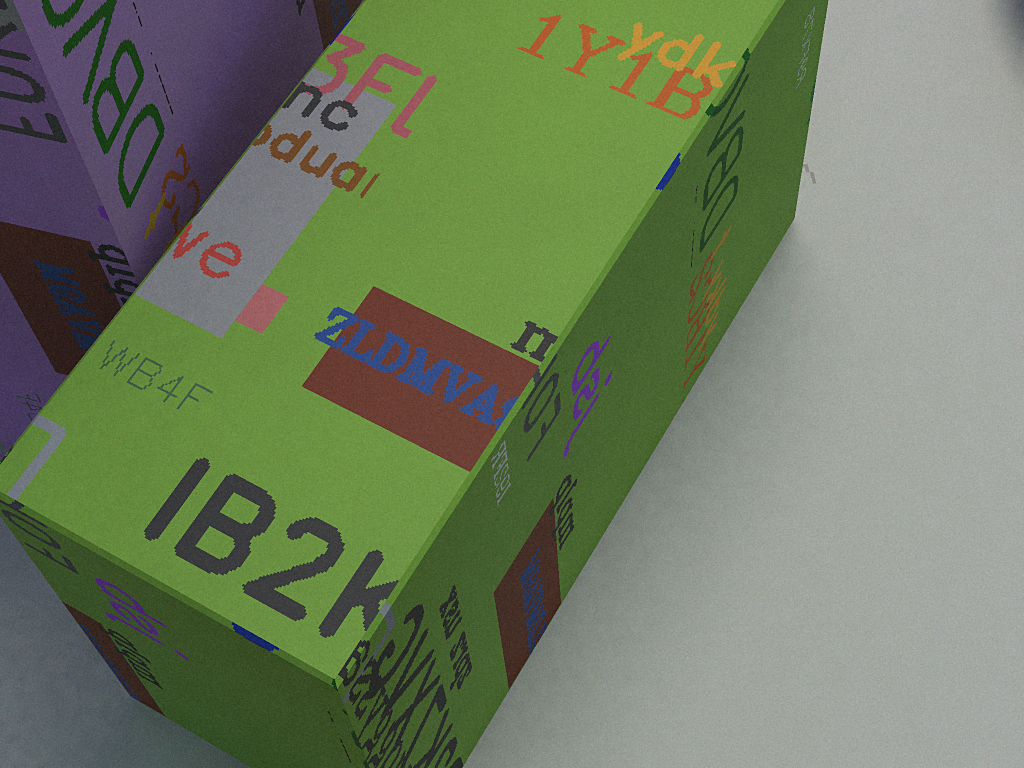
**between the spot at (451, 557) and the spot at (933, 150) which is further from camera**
The spot at (933, 150)

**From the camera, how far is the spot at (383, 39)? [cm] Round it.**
Roughly 29 centimetres

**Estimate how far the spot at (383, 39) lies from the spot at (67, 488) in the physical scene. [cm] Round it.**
Roughly 9 centimetres

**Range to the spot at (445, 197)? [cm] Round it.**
Roughly 27 centimetres

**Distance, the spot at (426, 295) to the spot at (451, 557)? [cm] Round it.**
Roughly 4 centimetres

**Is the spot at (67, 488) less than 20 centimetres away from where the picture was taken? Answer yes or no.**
No

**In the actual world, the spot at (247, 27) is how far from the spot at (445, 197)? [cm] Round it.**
Roughly 5 centimetres

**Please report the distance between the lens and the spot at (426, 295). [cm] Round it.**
Roughly 26 centimetres

